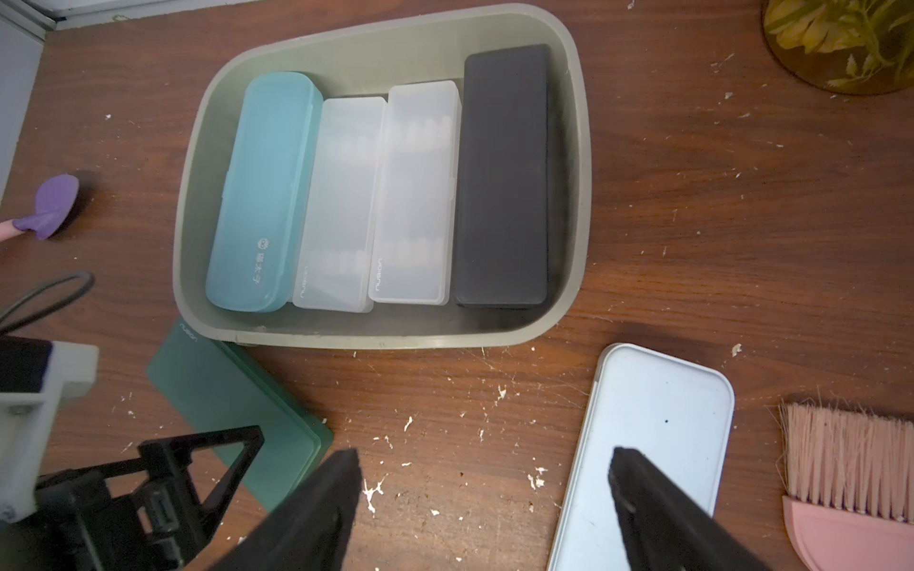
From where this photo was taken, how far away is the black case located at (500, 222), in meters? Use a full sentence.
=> The estimated depth of the black case located at (500, 222) from the camera is 0.253 m.
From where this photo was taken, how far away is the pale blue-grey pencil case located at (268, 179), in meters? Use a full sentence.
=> The estimated depth of the pale blue-grey pencil case located at (268, 179) from the camera is 0.302 m.
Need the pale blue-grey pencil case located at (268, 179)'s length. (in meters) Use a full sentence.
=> The longest visible dimension of the pale blue-grey pencil case located at (268, 179) is 0.218 m.
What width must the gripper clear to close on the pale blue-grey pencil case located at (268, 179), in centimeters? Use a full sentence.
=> In reality, the pale blue-grey pencil case located at (268, 179) is 8.1 cm wide.
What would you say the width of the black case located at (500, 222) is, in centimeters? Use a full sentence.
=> The black case located at (500, 222) is approximately 7.0 cm in width.
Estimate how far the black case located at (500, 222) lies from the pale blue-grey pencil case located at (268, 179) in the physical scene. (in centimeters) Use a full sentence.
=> distance from the pale blue-grey pencil case located at (268, 179) to the black case located at (500, 222) is roughly 22.4 cm
